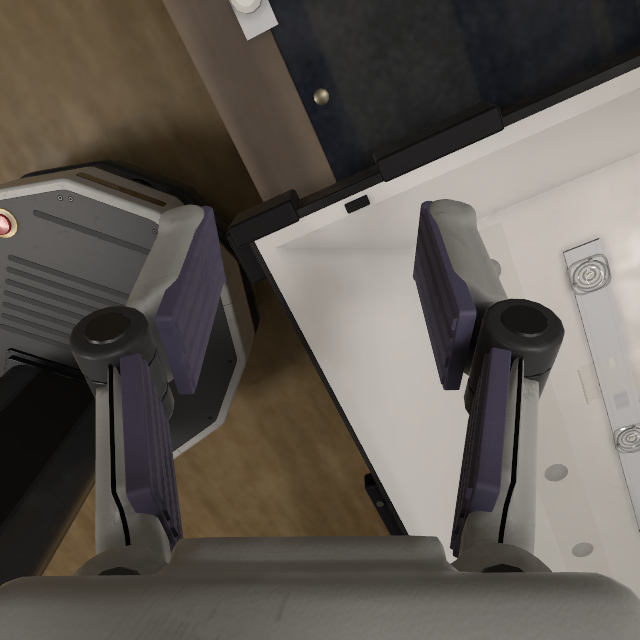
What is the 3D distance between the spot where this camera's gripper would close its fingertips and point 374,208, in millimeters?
93

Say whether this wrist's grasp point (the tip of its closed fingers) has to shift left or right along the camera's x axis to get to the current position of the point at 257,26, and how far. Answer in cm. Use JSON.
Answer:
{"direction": "left", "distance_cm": 3.0}

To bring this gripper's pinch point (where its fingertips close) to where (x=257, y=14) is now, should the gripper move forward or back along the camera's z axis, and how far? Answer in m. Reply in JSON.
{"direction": "forward", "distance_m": 0.120}

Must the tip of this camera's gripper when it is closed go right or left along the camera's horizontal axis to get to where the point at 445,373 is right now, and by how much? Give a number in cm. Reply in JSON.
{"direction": "right", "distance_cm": 2.8}

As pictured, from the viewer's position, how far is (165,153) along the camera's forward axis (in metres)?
1.018

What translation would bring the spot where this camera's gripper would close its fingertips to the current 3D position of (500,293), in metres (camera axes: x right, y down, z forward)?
(0.038, 0.008, -0.027)

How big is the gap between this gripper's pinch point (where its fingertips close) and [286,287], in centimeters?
9.9

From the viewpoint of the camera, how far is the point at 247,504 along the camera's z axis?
1406mm

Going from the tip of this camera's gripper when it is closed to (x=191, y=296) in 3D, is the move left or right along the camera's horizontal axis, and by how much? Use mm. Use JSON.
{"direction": "left", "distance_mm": 28}

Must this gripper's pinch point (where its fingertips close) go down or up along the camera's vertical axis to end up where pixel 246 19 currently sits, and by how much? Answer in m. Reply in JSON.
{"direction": "up", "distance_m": 0.133}

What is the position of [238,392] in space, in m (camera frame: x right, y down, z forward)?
(-0.193, 0.171, 1.252)

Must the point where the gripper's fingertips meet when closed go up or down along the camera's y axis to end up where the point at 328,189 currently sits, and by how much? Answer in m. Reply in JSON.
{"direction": "up", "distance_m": 0.043}

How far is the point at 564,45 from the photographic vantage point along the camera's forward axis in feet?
0.852

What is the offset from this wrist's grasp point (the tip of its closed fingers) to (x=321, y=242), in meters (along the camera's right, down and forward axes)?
(0.001, -0.021, 0.096)

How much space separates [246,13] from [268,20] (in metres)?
0.011

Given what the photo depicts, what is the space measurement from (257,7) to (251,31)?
1.1cm

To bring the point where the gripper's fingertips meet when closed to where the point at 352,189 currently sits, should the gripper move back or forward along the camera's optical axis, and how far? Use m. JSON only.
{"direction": "forward", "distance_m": 0.079}

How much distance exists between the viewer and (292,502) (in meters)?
1.398

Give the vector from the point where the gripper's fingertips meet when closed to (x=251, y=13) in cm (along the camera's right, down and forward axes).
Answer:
(-3.3, -13.5, 12.0)
